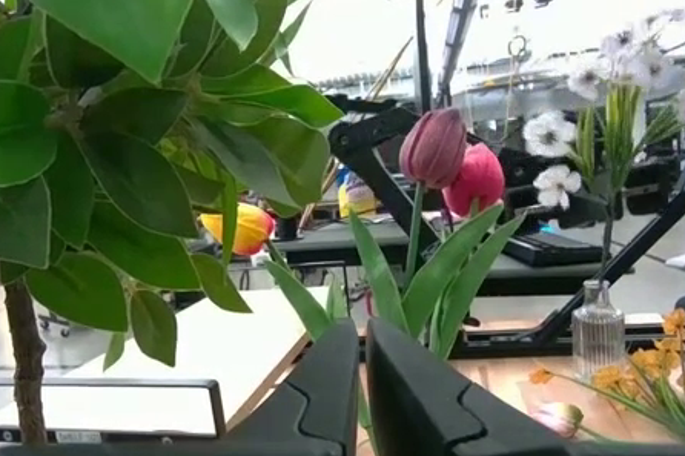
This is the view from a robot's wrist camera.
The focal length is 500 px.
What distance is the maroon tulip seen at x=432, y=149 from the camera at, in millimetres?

287

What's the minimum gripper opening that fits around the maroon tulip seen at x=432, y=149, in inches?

1.3

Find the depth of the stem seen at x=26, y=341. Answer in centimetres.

16.5

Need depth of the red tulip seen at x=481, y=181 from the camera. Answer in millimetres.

298

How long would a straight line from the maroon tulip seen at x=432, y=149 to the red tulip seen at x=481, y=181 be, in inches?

1.5

